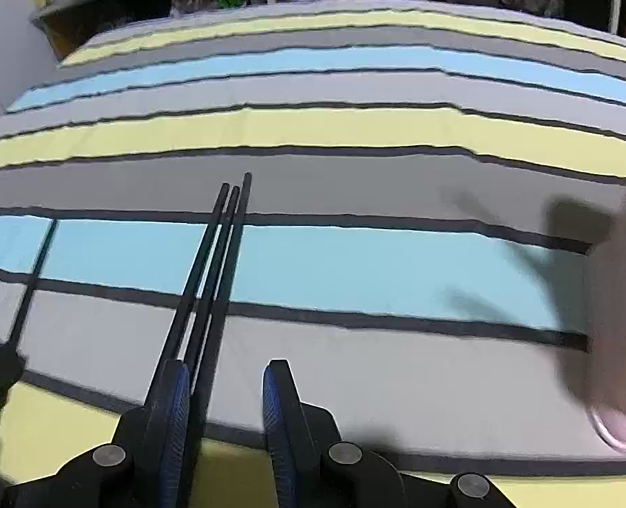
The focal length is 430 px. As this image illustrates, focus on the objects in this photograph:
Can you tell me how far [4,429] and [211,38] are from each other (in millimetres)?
391

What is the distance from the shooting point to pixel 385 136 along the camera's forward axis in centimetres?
23.6

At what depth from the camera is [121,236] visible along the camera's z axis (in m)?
0.206

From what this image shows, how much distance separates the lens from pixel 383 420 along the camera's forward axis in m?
0.135

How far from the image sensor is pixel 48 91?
0.370 m

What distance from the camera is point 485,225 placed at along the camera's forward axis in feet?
0.613

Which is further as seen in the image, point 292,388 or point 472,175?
point 472,175

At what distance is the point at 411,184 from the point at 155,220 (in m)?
0.133

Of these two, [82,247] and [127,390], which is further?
[82,247]

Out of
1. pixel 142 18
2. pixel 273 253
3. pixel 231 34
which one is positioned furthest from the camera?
pixel 142 18

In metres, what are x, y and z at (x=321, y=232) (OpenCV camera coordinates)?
(0.004, -0.010, 0.193)

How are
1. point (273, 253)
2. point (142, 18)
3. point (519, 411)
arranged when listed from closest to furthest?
point (519, 411) → point (273, 253) → point (142, 18)

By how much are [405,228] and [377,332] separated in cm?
5.4

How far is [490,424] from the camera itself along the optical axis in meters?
0.129

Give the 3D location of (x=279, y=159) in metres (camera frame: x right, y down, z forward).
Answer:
(-0.017, -0.052, 0.232)

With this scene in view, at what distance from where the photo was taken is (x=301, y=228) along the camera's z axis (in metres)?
0.196

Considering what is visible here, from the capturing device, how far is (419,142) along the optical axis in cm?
22.9

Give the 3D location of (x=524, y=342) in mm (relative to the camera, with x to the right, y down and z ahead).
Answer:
(84, 32, 148)

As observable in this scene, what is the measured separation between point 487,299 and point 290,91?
19.7 cm

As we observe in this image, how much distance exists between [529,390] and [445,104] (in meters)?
0.186

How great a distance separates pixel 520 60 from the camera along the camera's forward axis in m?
0.299

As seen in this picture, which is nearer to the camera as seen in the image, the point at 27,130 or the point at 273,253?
the point at 273,253

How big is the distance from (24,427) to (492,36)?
17.75 inches
